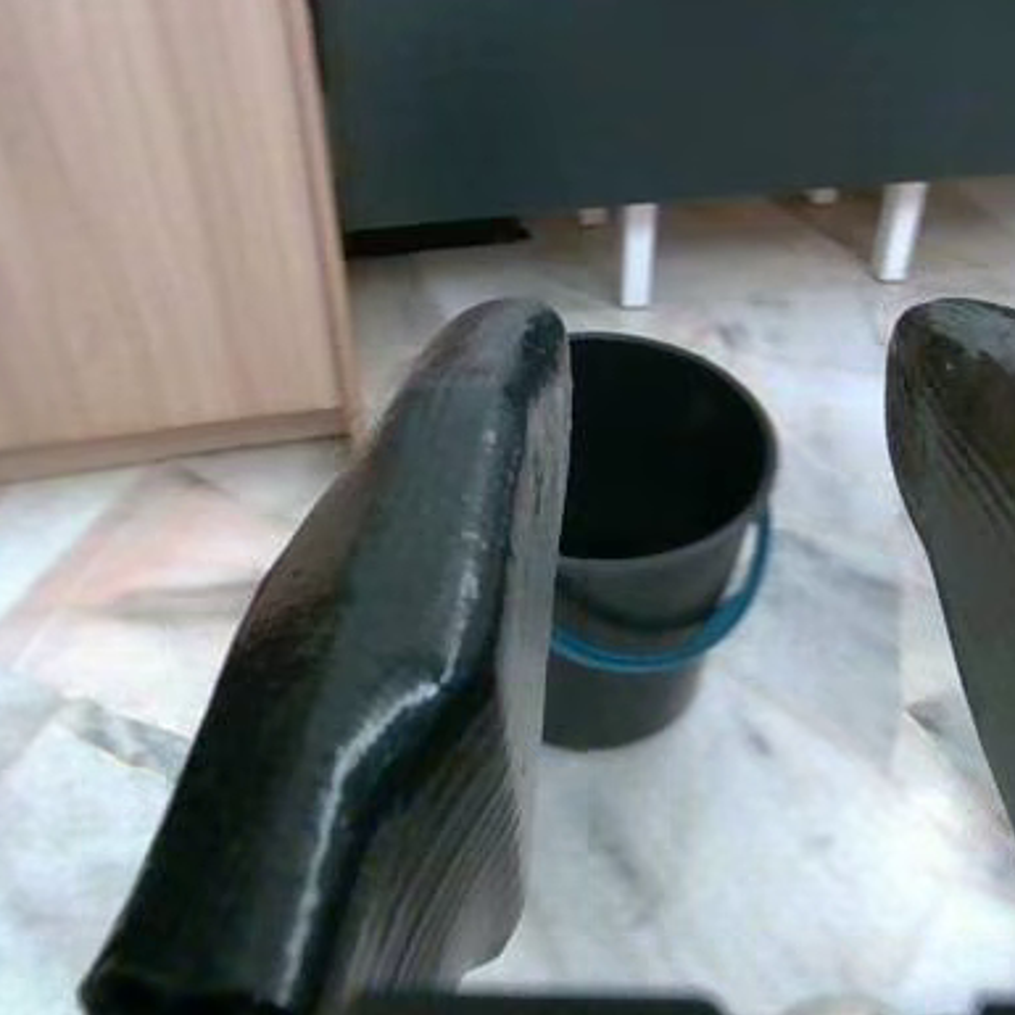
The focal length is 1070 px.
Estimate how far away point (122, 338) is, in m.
1.027
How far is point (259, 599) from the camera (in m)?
0.063
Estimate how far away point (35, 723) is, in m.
0.912
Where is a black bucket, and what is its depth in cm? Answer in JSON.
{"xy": [655, 597], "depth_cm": 76.6}
